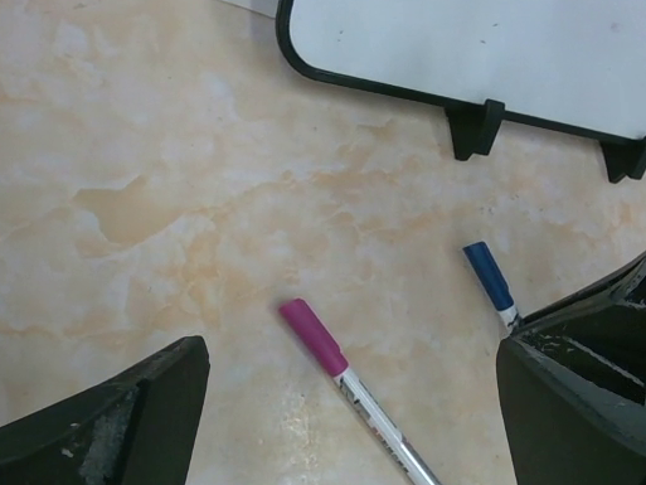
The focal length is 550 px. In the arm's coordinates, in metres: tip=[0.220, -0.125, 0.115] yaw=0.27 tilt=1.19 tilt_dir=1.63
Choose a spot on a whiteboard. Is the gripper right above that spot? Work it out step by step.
Whiteboard: at (584, 51)
Where the gripper would land: (234, 384)
Offset right in the image ~ 0.184 m
Offset up in the image ~ 0.201 m
Image right, in the arm's axes = (cos(yaw), sin(yaw)) = (cos(0.27), sin(0.27)) = (0.964, 0.267)
Image up, in the arm's axes = (-sin(yaw), cos(yaw)) = (-0.267, 0.964)
Move = offset right * image right + offset up * image up = 0.184 * (0.964, 0.267) + 0.201 * (-0.267, 0.964) = (0.124, 0.243) m
Goal = tip + move = (0.220, -0.125) + (0.124, 0.243) = (0.344, 0.118) m
Length of the move = sqrt(0.124**2 + 0.243**2) = 0.273 m
Lined up (within 0.02 m)? 0.273 >= 0.02, so no
